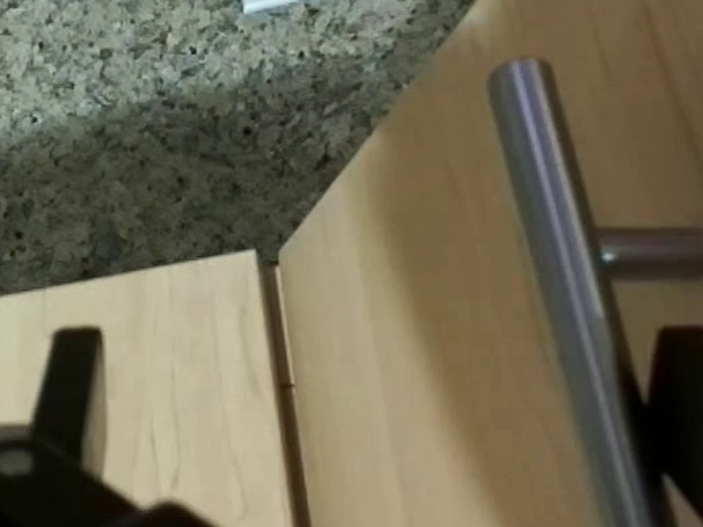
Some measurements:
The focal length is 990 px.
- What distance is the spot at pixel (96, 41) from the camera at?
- 32.3in
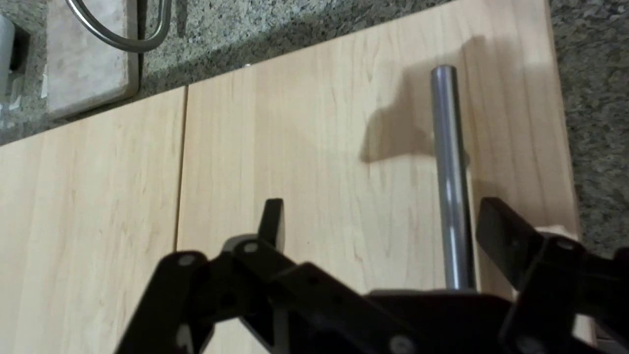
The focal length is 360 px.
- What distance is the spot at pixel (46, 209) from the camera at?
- 15.5in
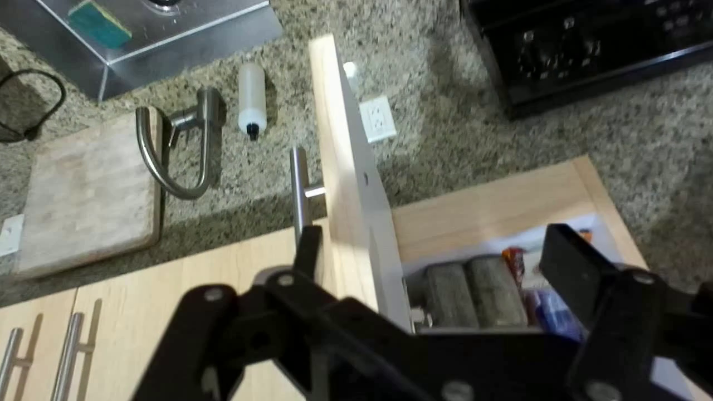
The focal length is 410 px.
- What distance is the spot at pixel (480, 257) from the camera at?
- 19.2in
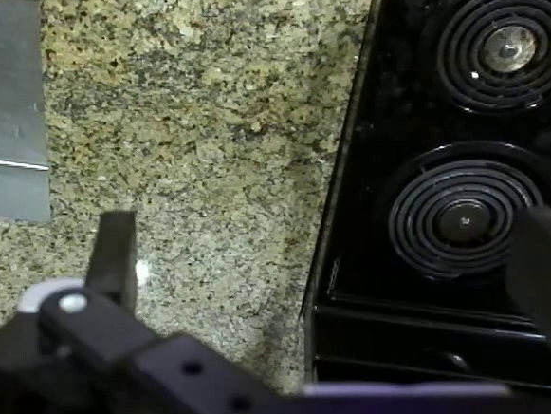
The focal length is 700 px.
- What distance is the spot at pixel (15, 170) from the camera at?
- 45.2in
